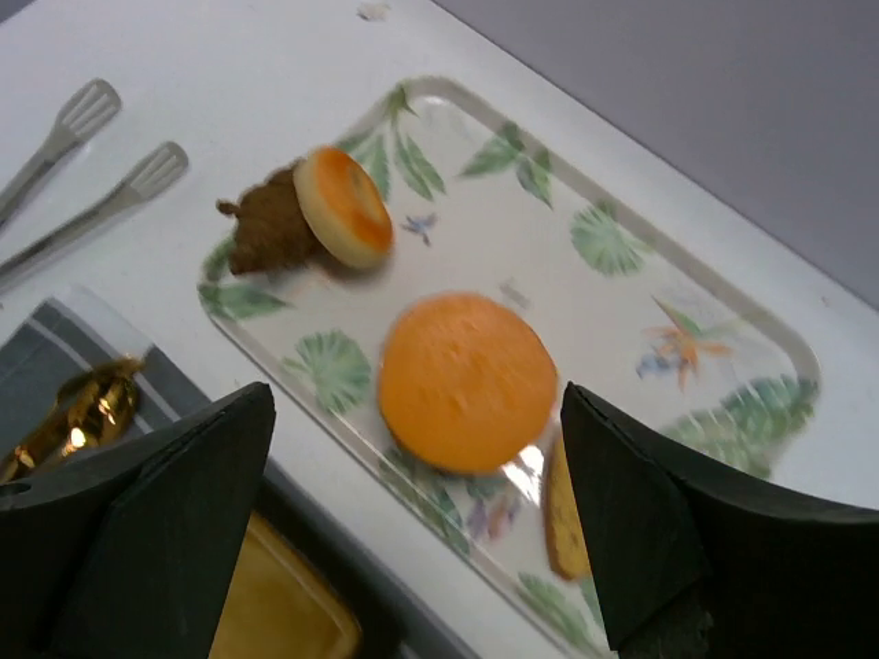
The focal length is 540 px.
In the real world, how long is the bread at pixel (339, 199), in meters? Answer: 0.096 meters end to end.
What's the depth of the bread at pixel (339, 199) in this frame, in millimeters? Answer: Looks like 387 millimeters.
